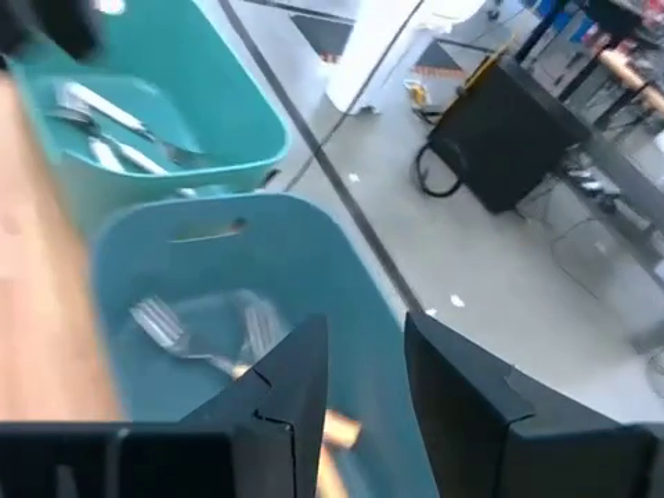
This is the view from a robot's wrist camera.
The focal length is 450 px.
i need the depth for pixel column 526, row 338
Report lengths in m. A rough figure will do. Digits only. 1.91
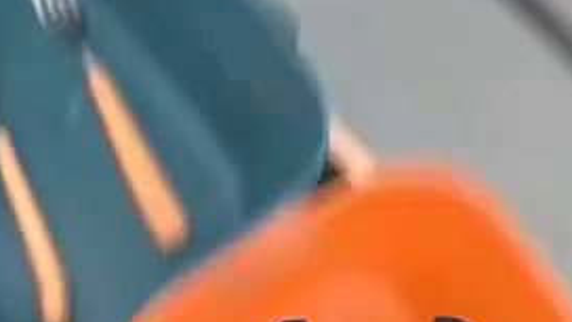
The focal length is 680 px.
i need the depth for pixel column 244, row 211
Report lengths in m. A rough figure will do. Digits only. 0.39
